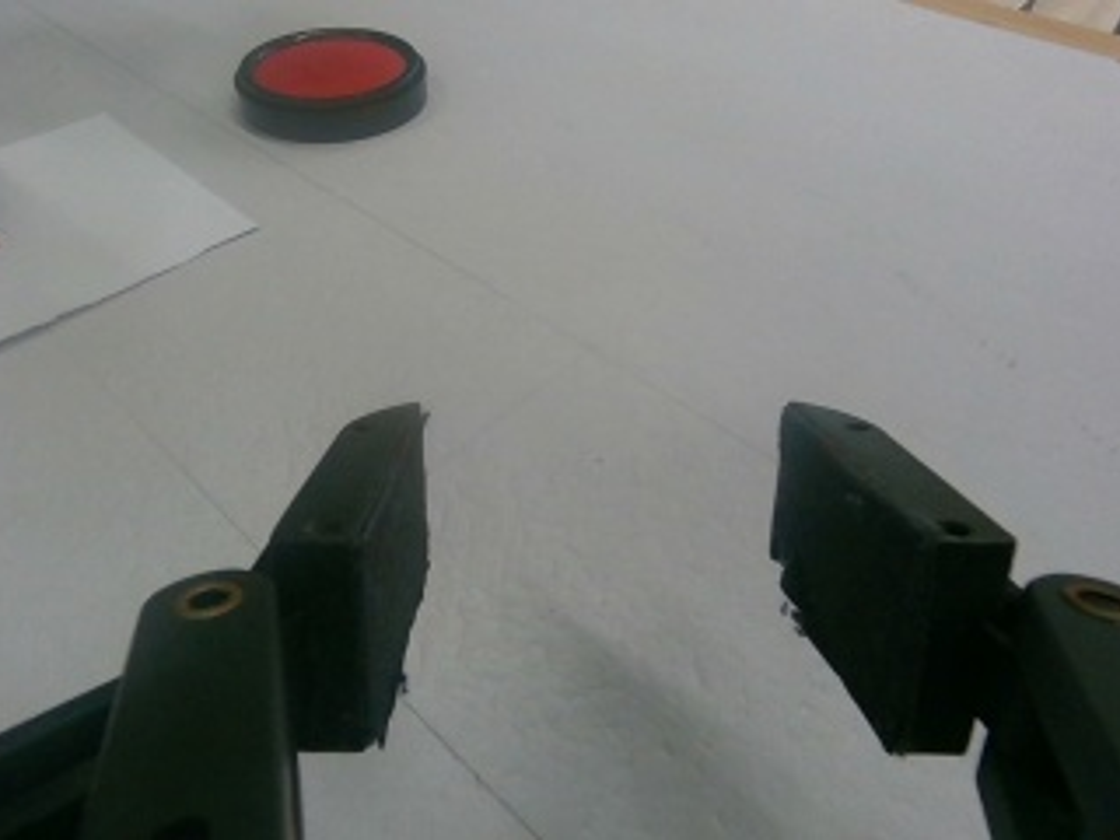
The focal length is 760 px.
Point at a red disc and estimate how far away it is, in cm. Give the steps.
Position in the image: (330, 68)
Opposite edges: (253, 70), (404, 70)
Size in the image = 404 − 253 = 151 px
Physical size ≈ 5.5 cm
Distance from the camera = focal length × physical size ÷ size in the image = 760 × 5.5 ÷ 151 = 27.7 cm
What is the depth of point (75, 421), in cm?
17.5
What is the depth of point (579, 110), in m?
0.284
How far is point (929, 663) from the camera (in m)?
0.071
